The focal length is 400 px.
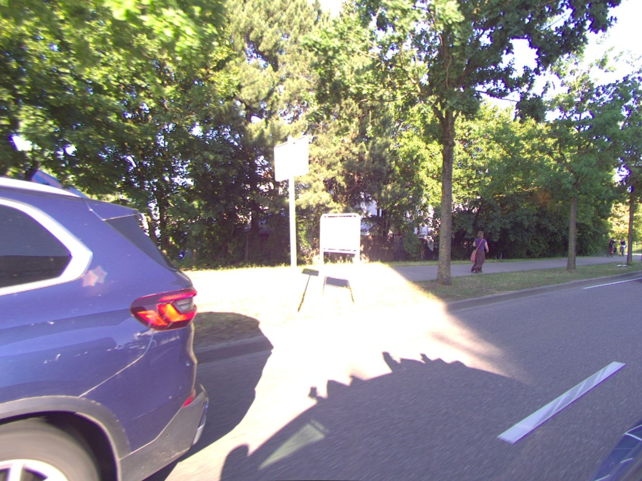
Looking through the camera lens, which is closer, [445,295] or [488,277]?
[445,295]

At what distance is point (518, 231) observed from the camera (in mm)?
26311

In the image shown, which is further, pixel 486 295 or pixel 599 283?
pixel 599 283

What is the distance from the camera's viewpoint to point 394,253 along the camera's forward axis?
32384 mm

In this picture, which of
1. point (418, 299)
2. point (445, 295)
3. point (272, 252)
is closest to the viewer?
point (418, 299)

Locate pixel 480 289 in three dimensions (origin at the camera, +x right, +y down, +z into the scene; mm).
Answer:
(3881, 1154, 9779)

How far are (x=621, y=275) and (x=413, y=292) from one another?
12.3 meters

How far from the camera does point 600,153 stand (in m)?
17.0

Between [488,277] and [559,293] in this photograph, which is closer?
[559,293]

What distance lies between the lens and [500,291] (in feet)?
32.5

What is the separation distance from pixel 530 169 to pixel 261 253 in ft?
47.8

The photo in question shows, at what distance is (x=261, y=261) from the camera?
837 inches

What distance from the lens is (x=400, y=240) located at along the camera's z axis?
29.8 metres

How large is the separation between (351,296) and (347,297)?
0.34 feet

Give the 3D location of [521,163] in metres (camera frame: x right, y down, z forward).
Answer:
(9.48, -3.52, 18.89)

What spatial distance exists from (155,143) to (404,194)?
1301cm

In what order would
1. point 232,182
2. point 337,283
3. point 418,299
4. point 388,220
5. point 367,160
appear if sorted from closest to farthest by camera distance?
point 418,299
point 337,283
point 232,182
point 367,160
point 388,220

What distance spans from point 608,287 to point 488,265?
5.75 meters

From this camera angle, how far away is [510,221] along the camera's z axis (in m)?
26.0

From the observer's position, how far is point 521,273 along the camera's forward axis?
1502 centimetres

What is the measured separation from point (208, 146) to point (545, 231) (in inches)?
954

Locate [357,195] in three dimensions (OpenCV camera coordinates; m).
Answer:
(2.61, -3.15, 28.70)

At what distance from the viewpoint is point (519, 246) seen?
33.1m
